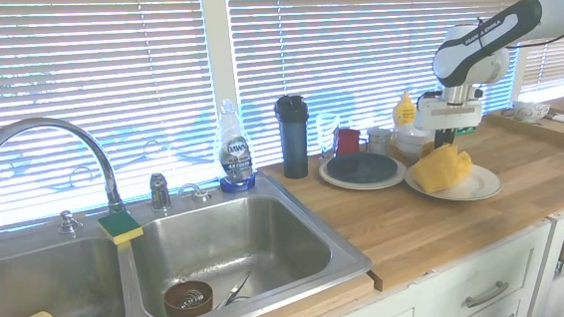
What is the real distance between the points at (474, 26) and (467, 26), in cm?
1.7
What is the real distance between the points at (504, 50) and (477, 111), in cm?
20.2
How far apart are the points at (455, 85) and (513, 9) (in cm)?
18.6
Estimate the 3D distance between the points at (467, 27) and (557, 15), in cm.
25.5
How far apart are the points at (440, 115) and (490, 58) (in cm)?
19.3
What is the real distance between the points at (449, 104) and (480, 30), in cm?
24.6
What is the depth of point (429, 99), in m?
0.998
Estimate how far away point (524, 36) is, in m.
0.725
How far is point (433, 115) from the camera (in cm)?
100.5
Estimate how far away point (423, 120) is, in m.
0.999
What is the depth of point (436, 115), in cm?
100.8
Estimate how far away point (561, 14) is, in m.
0.678
